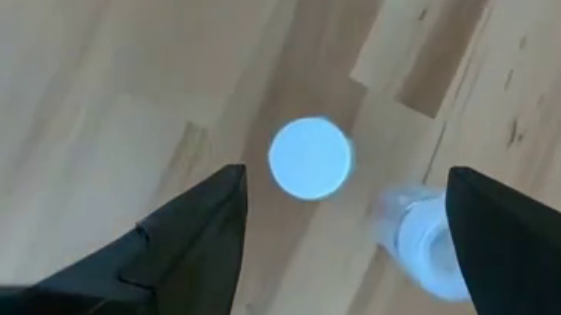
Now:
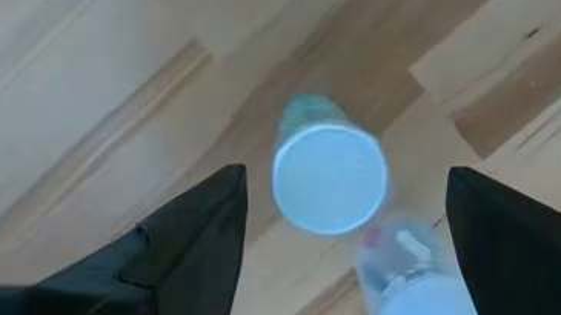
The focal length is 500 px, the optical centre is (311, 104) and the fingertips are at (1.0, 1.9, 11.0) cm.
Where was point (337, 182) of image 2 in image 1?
[321, 159]
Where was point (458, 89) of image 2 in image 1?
[391, 75]
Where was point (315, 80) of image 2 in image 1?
[288, 113]
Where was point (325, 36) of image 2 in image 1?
[280, 79]
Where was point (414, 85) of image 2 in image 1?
[358, 85]
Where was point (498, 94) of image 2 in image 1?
[422, 66]
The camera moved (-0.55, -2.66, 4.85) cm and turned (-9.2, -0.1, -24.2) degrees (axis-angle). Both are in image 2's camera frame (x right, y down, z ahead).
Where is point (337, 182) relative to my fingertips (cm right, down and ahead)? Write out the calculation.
In image 1: (321, 159)
Lens distortion: small
Without the rotation = (321, 159) rotated by (9.2, 0.1, 24.2) degrees = (315, 80)
Disparity in y = 80 - 182 = -102 px
Pixels from centre = 80 - 104 = -24 px
Depth = (focal length * move down - pixels from centre * move ahead) / disparity = (500 * (-2.66) - (-24) * 4.85) / (-102) = (-1330 - (-116.4)) / (-102) = -1213.6 / (-102) = 11.9 cm
Right of the camera = (x - centre x) * depth / focal length = (337 - 311) * 11.9 / 500 = 0.6 cm
Down from the camera = (y - centre y) * depth / focal length = (182 - 104) * 11.9 / 500 = 1.9 cm
From the fingertips = (right, down, depth) - fingertips = (0.6, 1.9, 11.9) - (1.0, 1.9, 11.0) = (-0.4, 0.0, 0.9) cm
If I closed now, would that point be between the fingertips? maybe
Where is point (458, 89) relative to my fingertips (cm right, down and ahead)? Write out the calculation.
In image 1: (391, 75)
Lens distortion: small
Without the rotation = (391, 75) rotated by (9.2, 0.1, 24.2) degrees = (415, 32)
Disparity in y = 32 - 89 = -57 px
Pixels from centre = 32 - 104 = -72 px
Depth = (focal length * move down - pixels from centre * move ahead) / disparity = (500 * (-2.66) - (-72) * 4.85) / (-57) = (-1330 - (-349.2)) / (-57) = -980.8 / (-57) = 17.2 cm
Right of the camera = (x - centre x) * depth / focal length = (458 - 311) * 17.2 / 500 = 5.1 cm
Down from the camera = (y - centre y) * depth / focal length = (89 - 104) * 17.2 / 500 = -0.5 cm
From the fingertips = (right, down, depth) - fingertips = (5.1, -0.5, 17.2) - (1.0, 1.9, 11.0) = (4.1, -2.4, 6.2) cm
If I closed now, would that point be between the fingertips? no
